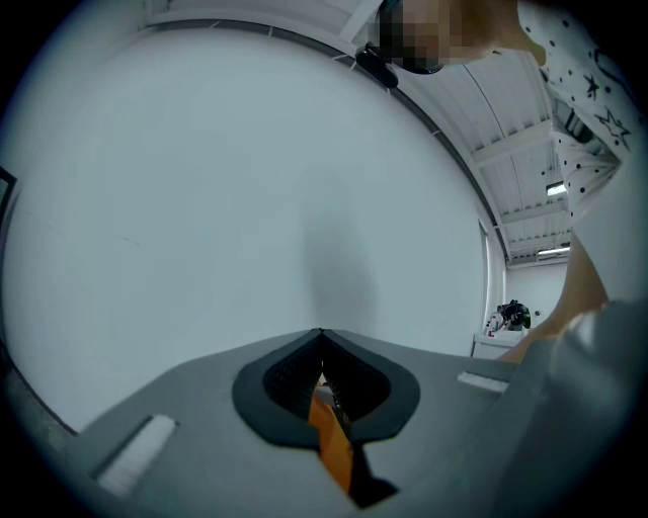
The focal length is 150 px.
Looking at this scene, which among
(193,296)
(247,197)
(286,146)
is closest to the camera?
(193,296)

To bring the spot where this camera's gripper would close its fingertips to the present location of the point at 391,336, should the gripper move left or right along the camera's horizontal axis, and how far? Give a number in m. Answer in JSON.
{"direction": "right", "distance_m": 0.238}

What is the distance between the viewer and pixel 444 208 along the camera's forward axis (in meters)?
0.844

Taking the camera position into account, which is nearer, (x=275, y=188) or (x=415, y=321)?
(x=275, y=188)

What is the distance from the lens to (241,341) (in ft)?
1.010

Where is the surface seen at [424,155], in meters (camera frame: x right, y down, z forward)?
(0.727, -0.736, 0.869)

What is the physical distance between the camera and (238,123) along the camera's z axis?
1.183 ft

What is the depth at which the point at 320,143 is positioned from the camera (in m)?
0.483

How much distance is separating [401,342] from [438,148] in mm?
1722

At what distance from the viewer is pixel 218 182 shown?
12.92 inches

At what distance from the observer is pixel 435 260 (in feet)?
2.261

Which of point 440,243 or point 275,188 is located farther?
point 440,243

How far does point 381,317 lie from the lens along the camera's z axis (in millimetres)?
487

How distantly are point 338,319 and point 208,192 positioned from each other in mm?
491

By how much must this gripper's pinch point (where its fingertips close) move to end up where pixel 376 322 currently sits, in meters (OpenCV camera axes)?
(0.166, 0.167, 0.365)

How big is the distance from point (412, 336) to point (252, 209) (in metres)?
0.740

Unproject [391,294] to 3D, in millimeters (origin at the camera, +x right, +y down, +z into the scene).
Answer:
(243, 139, 519)

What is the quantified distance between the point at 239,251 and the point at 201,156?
0.988 feet

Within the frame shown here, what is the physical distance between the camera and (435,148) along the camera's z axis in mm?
1044

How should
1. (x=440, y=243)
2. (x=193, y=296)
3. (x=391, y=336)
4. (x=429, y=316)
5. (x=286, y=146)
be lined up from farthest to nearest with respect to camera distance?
(x=440, y=243), (x=429, y=316), (x=391, y=336), (x=286, y=146), (x=193, y=296)

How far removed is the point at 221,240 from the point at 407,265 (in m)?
0.641

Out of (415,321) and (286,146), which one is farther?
(415,321)

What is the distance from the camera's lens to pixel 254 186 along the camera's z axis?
36.9 cm

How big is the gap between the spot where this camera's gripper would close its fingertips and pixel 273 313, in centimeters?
28.7

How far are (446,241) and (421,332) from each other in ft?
1.848

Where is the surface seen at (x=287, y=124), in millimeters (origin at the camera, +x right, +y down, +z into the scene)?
(-132, -468, 435)

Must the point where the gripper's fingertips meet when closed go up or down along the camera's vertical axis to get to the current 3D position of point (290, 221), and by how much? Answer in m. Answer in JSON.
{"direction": "up", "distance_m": 0.149}
